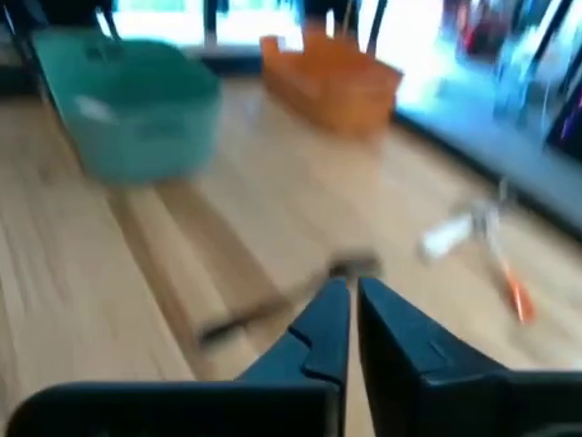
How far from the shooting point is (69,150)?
17.51 inches

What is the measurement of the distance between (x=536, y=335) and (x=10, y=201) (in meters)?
0.46

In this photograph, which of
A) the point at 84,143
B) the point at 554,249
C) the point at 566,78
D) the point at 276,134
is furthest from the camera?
the point at 566,78

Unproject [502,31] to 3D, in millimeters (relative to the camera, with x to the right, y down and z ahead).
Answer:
(2041, -1806, 3879)

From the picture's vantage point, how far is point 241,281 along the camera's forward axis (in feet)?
1.10

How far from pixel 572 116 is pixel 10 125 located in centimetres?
299.6

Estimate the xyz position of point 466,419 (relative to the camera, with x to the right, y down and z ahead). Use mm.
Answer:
(19, 22, 44)

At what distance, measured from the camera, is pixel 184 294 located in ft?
1.04

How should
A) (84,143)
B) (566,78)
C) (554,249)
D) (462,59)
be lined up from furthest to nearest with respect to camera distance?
(462,59) > (566,78) > (554,249) > (84,143)

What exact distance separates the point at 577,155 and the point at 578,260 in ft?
8.81

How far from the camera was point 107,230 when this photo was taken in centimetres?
36.0

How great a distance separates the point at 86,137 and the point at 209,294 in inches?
6.94

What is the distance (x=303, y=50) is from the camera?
25.93 inches

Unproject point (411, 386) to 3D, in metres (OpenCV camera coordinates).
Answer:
(0.018, 0.025, 0.061)

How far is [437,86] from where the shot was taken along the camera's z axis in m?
3.25

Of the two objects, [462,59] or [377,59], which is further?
[462,59]

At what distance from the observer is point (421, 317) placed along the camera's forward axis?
7.7 centimetres

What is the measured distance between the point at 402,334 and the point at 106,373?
0.25m

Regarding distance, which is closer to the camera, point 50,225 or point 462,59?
point 50,225

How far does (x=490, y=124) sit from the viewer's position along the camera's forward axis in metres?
2.82

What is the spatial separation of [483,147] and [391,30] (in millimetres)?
1888

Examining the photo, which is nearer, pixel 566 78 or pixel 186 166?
pixel 186 166

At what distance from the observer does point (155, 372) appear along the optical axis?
0.875ft
